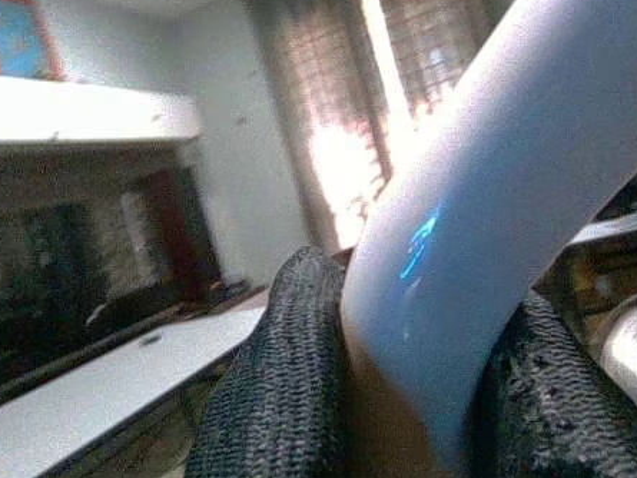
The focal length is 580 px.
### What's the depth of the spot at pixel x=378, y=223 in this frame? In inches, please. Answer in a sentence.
Along the camera's viewing axis, the spot at pixel x=378, y=223 is 3.0 in out.

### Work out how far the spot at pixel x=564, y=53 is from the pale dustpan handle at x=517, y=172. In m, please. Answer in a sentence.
The real-world distance between the spot at pixel x=564, y=53 and the pale dustpan handle at x=517, y=172 is approximately 0.014 m.

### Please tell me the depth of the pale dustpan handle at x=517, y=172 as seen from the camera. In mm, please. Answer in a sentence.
The camera is separated from the pale dustpan handle at x=517, y=172 by 66 mm.

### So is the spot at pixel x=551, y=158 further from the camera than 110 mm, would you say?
Nope.

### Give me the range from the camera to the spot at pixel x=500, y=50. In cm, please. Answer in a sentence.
From where the picture was taken, the spot at pixel x=500, y=50 is about 7.0 cm away.

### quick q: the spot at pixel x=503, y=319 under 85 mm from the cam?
Yep.

